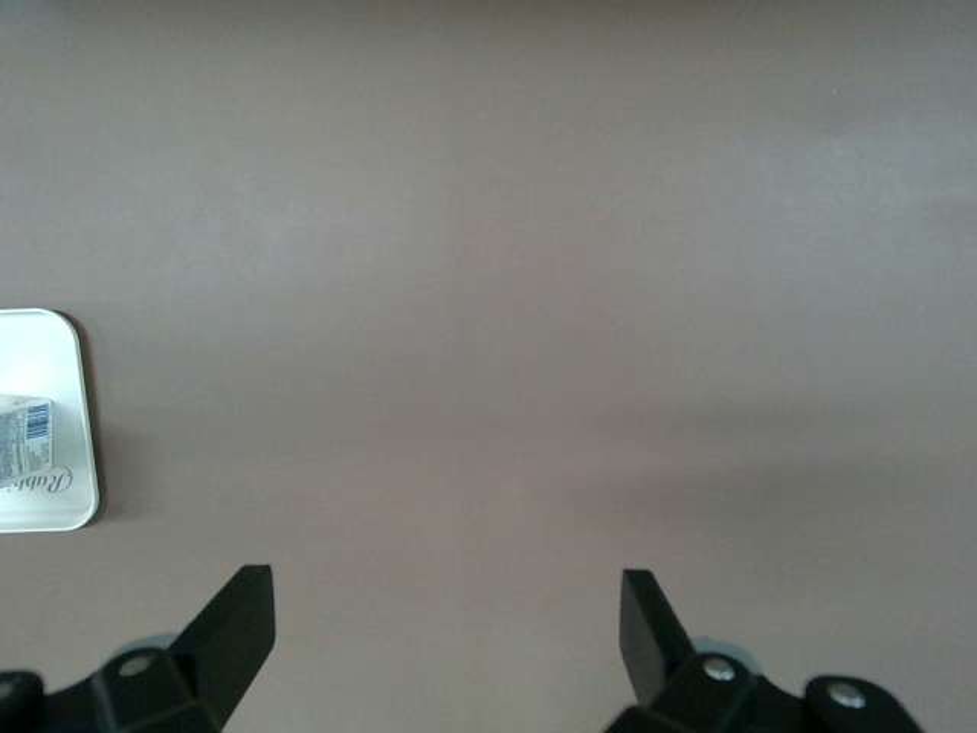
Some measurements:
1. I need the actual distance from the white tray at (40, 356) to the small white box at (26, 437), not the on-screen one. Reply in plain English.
Estimated: 7.8 centimeters.
